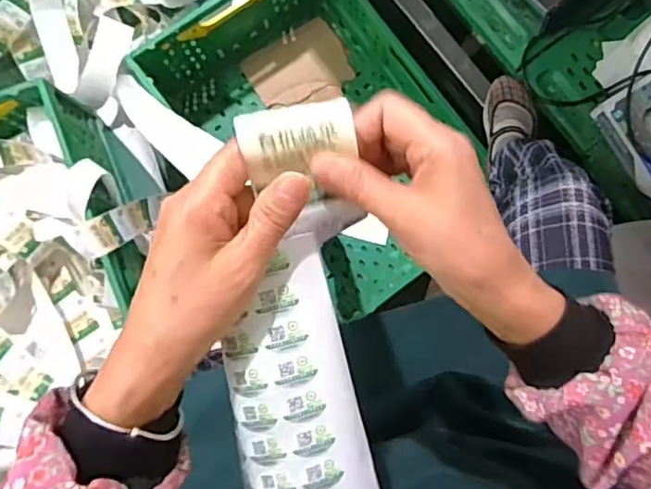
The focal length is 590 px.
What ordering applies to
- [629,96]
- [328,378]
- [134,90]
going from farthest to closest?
1. [134,90]
2. [629,96]
3. [328,378]

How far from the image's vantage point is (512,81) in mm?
987

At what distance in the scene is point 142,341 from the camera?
0.988 feet

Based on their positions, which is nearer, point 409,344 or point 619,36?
point 409,344

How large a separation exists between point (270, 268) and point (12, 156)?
999mm

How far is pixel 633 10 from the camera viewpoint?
3.174 feet

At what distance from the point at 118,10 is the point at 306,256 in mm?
1086

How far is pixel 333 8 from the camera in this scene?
47.51 inches

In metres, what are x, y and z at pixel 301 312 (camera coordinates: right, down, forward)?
(-0.011, 0.037, 0.329)

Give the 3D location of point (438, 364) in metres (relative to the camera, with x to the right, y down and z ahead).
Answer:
(0.117, 0.122, 0.593)

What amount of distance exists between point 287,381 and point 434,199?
0.418 feet

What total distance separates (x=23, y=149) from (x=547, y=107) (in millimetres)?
936

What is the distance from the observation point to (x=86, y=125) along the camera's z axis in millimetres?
1170

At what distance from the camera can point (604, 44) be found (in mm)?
985

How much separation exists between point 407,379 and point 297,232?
33.4 centimetres

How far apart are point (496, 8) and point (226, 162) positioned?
875 millimetres

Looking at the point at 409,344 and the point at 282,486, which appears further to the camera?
the point at 409,344

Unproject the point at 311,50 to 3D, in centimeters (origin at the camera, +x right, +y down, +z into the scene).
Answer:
(-2.1, -39.5, 122.0)

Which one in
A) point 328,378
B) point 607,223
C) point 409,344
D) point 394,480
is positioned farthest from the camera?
point 409,344

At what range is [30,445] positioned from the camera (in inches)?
11.92

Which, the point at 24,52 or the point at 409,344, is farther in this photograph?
the point at 24,52

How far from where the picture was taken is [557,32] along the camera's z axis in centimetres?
98.6

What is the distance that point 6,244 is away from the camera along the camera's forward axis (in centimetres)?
112.1
